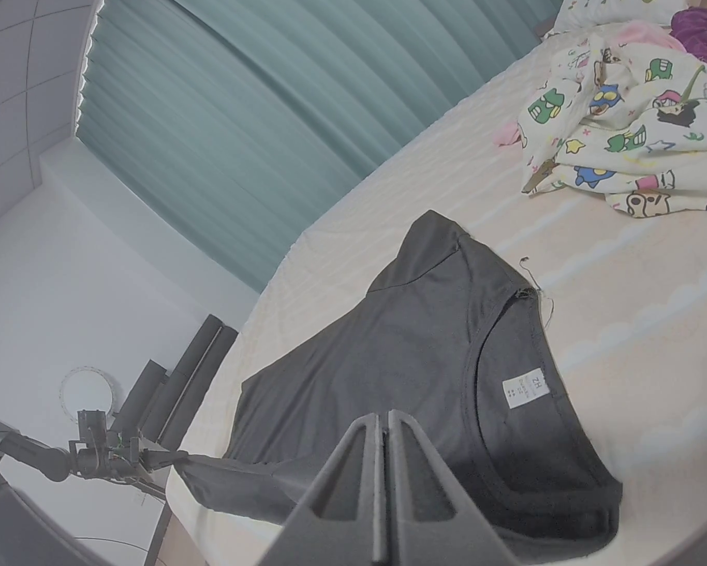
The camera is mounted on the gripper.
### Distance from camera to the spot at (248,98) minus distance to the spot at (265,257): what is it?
-0.95 m

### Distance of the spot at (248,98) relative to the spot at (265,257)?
1.31 m

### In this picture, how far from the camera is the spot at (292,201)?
1.89 m

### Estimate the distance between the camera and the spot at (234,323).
2.46 m

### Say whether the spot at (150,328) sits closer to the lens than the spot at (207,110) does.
no

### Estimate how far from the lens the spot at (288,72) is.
1.26 m

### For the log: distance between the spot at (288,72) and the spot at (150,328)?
2.22 m

